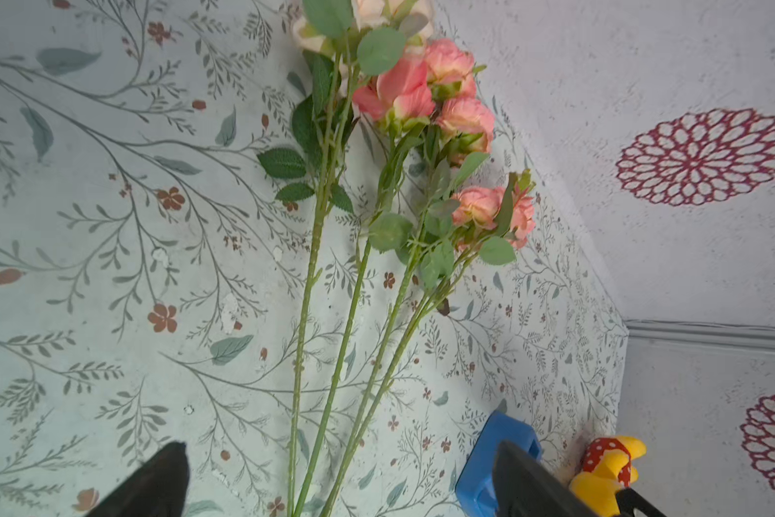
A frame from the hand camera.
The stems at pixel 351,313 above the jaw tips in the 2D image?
Yes.

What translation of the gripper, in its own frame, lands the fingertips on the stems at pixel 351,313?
0.3 cm right, 7.2 cm down and 17.8 cm forward.

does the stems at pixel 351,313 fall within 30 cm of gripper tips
Yes.

